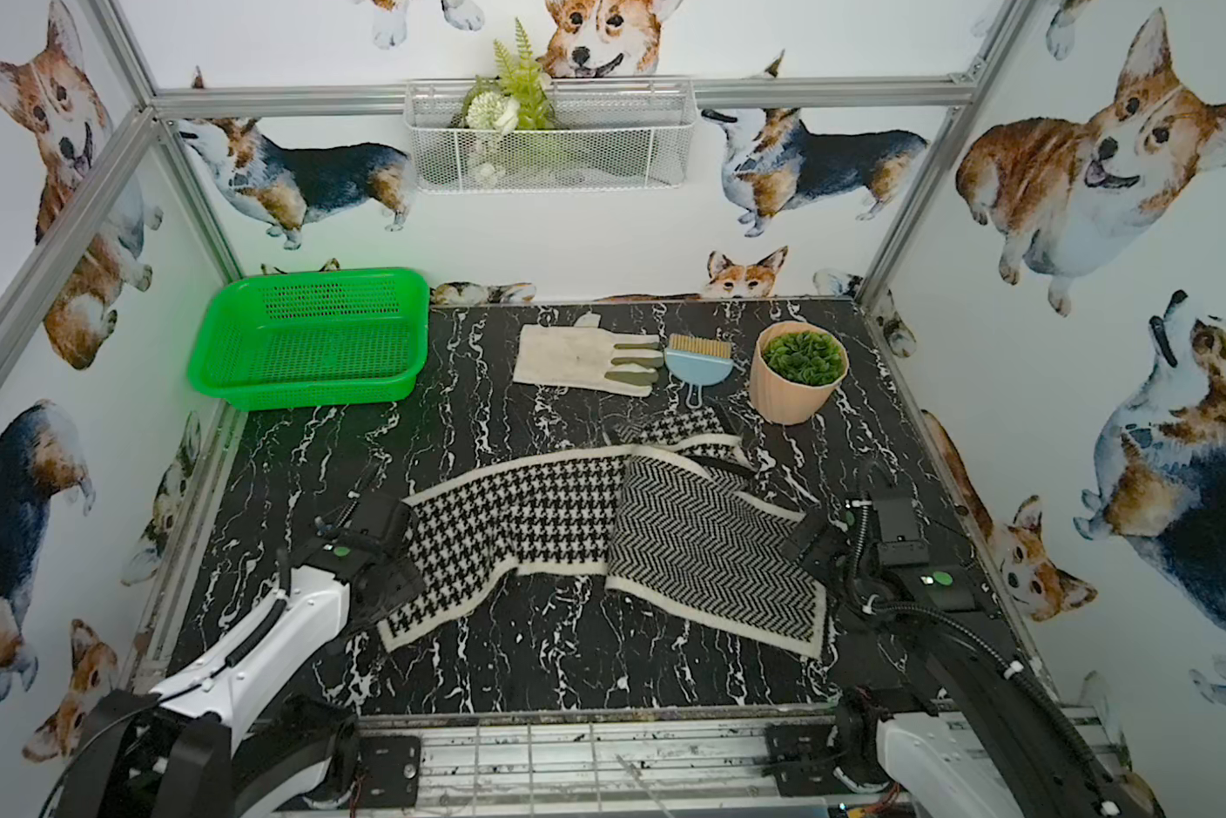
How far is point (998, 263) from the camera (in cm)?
94.8
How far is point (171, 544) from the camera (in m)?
0.99
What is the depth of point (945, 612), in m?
0.56
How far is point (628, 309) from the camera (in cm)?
124.3
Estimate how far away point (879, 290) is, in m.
1.24
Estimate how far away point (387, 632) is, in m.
0.86
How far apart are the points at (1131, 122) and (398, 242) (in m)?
1.01
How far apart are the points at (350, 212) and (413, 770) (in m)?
0.83
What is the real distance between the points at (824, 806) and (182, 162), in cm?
121.9
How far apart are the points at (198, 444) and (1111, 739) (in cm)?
133.0
